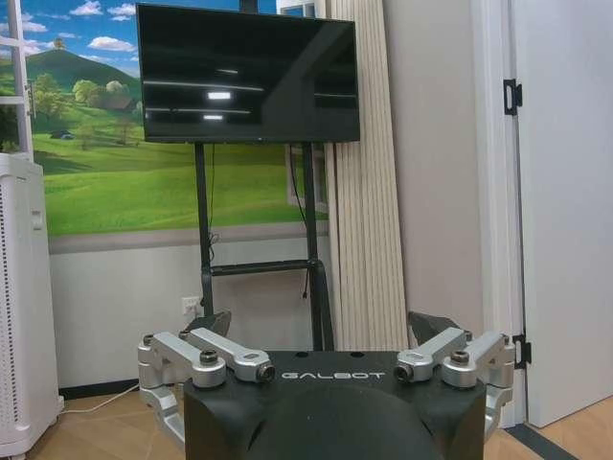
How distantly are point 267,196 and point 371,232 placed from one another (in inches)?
21.69

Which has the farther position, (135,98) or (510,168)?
(135,98)

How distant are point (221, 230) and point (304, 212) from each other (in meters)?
0.429

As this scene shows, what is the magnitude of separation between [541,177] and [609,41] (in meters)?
0.593

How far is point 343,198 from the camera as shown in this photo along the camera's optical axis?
72.60 inches

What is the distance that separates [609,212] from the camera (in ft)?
4.655

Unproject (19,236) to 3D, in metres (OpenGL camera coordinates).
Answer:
(-0.946, -0.009, -1.239)

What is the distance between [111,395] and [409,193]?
1.718 meters

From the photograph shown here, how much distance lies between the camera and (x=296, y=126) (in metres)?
1.677

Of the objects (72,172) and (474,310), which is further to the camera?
(72,172)

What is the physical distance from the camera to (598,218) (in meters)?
1.403

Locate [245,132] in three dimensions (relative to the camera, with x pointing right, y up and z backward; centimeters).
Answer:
(-24.4, 43.7, -162.1)

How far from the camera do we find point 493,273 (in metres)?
1.328

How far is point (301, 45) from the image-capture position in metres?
1.656

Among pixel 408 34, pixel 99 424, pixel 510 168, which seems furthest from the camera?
pixel 408 34

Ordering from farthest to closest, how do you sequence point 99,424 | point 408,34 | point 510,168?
point 408,34, point 99,424, point 510,168

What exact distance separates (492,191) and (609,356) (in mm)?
836

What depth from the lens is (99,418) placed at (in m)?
1.549

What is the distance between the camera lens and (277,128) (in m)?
1.655

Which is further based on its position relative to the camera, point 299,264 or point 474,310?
point 299,264

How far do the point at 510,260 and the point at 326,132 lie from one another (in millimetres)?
930

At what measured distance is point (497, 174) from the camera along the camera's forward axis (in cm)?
131.1

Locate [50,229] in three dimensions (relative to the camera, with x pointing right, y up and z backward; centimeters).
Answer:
(-114.3, 1.8, -168.1)
